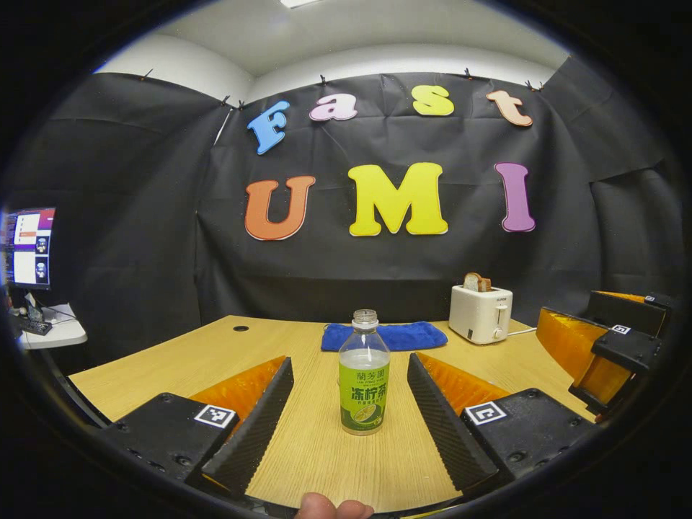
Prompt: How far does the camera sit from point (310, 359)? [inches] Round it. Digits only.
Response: 19

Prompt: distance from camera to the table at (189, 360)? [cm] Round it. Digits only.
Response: 38

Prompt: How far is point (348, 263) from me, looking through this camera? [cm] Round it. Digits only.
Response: 77

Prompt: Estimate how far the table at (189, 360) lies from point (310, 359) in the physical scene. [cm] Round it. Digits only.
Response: 29

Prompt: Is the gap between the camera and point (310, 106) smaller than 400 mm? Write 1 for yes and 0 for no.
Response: 0

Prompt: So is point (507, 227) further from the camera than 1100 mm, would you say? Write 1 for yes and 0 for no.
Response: 0

